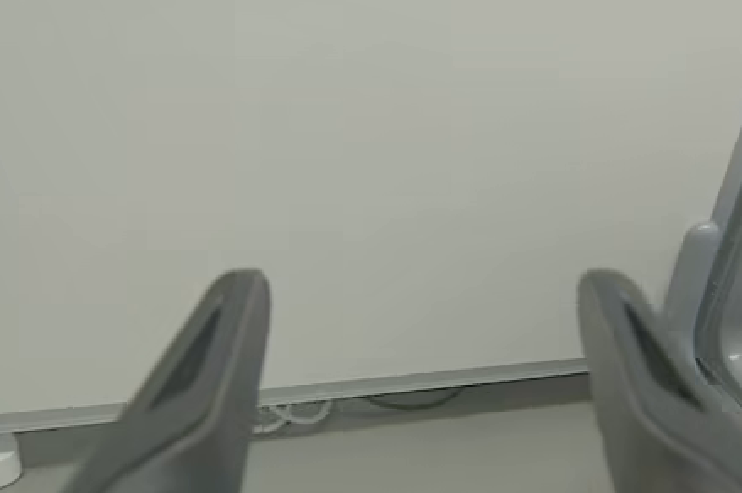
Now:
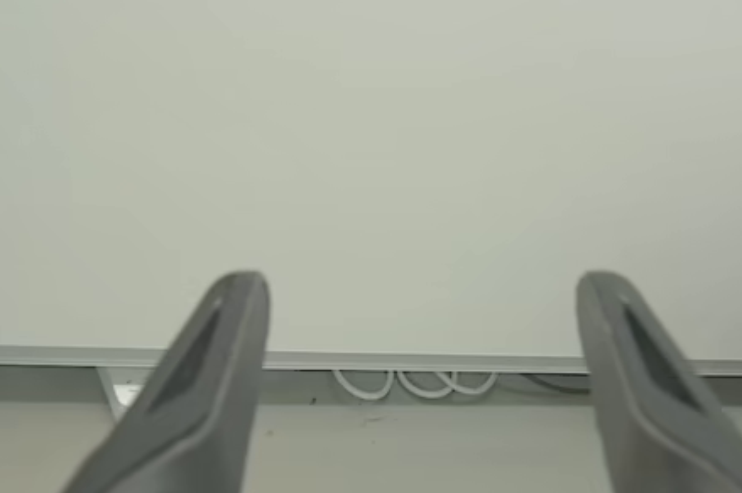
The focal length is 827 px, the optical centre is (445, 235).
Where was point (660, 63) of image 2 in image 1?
[459, 73]
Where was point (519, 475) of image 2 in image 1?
out of view
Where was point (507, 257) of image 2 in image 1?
[326, 281]
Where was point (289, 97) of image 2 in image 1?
[63, 132]
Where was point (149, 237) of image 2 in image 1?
out of view
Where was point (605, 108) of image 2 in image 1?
[410, 122]
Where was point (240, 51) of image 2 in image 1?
[0, 86]
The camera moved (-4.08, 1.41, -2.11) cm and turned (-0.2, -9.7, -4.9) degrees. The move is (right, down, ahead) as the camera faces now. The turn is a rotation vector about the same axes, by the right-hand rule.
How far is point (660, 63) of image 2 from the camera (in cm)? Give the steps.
In image 1: (459, 73)
Lens distortion: small
Without the rotation = (459, 73) rotated by (0.2, 9.7, 4.9) degrees = (615, 75)
Parallax in x = 615 - 660 = -45 px
Pixels from centre = 615 - 445 = 170 px
Depth = (focal length * move right - pixels from centre * move ahead) / parallax = (827 * (-4.08) - 170 * (-2.11)) / (-45) = (-3374.16 - (-358.7)) / (-45) = -3015.46 / (-45) = 67.0 cm
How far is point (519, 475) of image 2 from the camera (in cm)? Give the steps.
In image 1: out of view, so can't triangulate
Depth ~ 78.4 cm
